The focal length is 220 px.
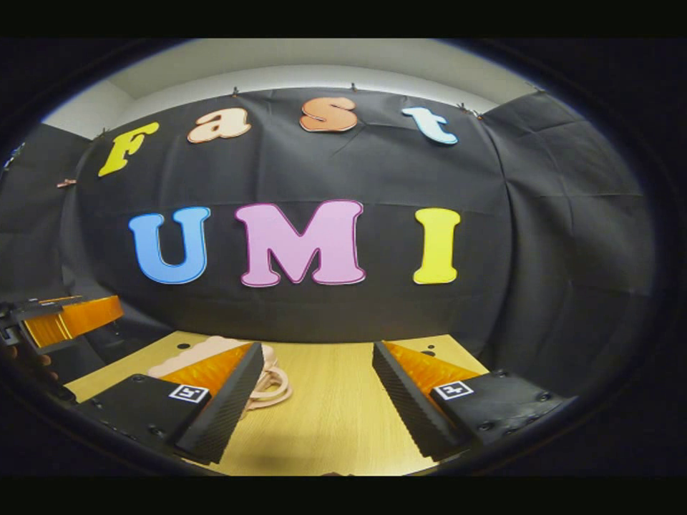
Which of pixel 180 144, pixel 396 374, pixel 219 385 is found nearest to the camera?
pixel 219 385

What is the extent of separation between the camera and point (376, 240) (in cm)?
66.0

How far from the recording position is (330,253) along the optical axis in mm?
649

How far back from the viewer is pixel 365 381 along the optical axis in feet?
1.685

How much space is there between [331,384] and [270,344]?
1.004 ft

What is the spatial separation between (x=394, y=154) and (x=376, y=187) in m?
0.171

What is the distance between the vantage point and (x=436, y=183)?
66.0 centimetres

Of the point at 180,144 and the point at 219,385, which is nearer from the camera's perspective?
the point at 219,385

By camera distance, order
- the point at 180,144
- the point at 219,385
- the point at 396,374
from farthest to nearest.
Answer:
the point at 180,144
the point at 396,374
the point at 219,385

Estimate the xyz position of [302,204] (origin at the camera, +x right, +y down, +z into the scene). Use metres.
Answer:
(-0.118, -0.180, 0.625)

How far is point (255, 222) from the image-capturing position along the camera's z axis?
61.2 centimetres

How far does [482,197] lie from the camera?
2.251 feet

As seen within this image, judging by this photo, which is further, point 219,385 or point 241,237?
point 241,237

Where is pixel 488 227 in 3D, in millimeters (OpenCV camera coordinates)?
(596, -150, 704)

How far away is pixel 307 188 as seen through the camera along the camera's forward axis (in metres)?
0.620

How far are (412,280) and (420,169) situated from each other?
17.17 inches

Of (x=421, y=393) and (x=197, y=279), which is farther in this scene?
(x=197, y=279)

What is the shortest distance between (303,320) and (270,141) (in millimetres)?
693

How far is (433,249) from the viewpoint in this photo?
2.250 feet

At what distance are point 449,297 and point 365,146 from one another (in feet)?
2.166

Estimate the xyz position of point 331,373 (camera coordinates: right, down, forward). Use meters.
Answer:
(-0.023, 0.387, 0.554)

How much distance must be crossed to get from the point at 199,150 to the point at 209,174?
148mm

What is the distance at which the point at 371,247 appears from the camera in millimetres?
662
